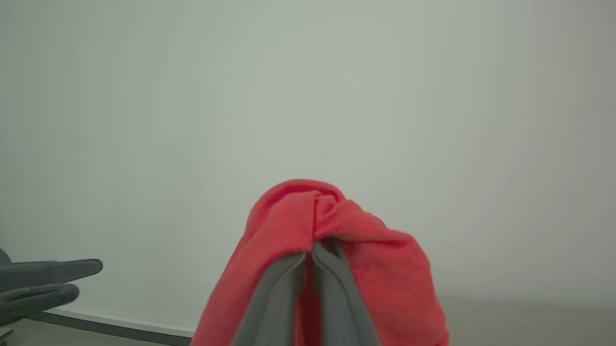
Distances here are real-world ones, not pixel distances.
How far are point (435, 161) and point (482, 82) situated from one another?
0.194 metres

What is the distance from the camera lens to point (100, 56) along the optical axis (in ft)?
2.000

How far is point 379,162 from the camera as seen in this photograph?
612 millimetres

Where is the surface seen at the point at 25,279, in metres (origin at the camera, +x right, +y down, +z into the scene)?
(-0.190, 0.072, 0.168)

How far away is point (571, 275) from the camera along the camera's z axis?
618 mm

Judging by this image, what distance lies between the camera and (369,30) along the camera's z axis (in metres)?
0.561

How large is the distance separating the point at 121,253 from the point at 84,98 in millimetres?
404

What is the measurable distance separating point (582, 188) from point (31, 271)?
0.924 m

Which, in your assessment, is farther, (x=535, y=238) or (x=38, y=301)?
(x=535, y=238)

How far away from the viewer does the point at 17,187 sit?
2.238 ft

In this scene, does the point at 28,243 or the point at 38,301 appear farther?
the point at 28,243

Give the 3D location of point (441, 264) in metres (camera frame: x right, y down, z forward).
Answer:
(0.331, 0.229, 0.645)

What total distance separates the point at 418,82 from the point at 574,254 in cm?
57.6

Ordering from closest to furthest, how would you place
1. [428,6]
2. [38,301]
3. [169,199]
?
[38,301] < [428,6] < [169,199]

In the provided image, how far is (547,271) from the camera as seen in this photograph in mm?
623

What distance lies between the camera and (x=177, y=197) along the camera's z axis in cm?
65.9

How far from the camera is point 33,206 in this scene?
2.260 feet

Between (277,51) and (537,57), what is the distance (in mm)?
559

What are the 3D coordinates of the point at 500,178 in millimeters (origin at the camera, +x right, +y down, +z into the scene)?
(445, 12, 595)

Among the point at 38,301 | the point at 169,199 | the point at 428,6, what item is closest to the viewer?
the point at 38,301

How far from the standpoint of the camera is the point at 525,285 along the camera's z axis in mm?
635

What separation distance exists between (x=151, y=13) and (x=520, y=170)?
2.976 feet

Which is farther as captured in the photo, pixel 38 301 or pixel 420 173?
pixel 420 173
